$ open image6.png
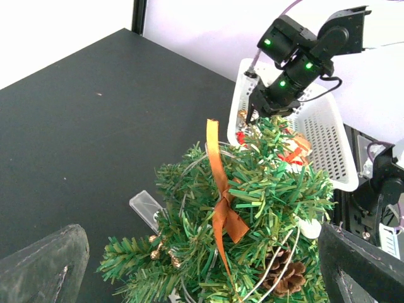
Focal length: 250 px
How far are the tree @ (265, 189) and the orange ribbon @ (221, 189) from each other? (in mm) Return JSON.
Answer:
{"result_mm": 50}
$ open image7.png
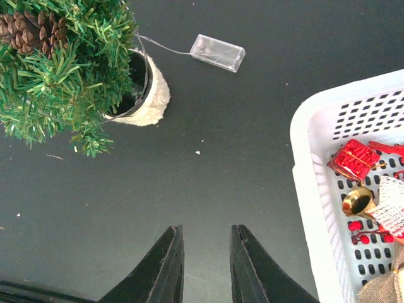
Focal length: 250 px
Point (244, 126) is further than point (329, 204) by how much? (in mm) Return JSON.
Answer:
{"result_mm": 84}
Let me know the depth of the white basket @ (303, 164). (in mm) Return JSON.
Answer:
{"result_mm": 215}
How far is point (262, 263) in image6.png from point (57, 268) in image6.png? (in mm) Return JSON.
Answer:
{"result_mm": 128}
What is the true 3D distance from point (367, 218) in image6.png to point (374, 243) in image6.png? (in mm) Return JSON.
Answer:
{"result_mm": 55}
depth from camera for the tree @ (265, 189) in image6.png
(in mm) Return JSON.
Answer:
{"result_mm": 157}
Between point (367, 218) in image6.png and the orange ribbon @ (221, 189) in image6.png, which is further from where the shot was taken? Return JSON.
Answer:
{"result": "point (367, 218) in image6.png"}
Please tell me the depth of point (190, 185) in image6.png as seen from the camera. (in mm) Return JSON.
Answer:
{"result_mm": 219}
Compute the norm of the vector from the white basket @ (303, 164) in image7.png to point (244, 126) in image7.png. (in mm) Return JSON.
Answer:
{"result_mm": 138}
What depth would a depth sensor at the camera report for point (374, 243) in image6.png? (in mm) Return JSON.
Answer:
{"result_mm": 501}
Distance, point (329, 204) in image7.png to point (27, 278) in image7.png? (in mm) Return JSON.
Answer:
{"result_mm": 498}
